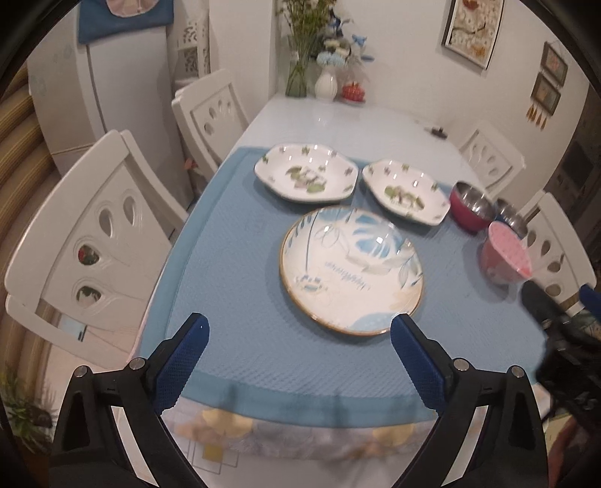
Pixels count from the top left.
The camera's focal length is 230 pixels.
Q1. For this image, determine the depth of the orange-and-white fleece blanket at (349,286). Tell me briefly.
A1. I'd need a view that shows the orange-and-white fleece blanket, and this one doesn't.

